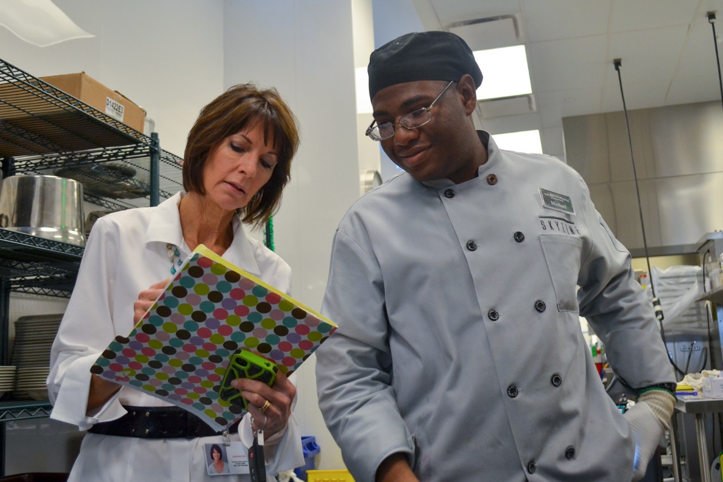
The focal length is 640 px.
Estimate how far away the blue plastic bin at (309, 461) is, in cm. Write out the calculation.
Endpoints: (312, 435), (303, 480)
True size ≈ 24.4 cm
Size in pixels = √((312 - 303)² + (480 - 435)²) = 46 px
Depth = focal length × true size / size in pixels = 640 × 24.4 / 46 = 339.5 cm
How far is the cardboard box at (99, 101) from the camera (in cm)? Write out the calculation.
Endpoints: (43, 77), (143, 132)
True size ≈ 39.7 cm
Size in pixels = √((143 - 43)² + (132 - 77)²) = 114 px
Depth = focal length × true size / size in pixels = 640 × 39.7 / 114 = 222.9 cm
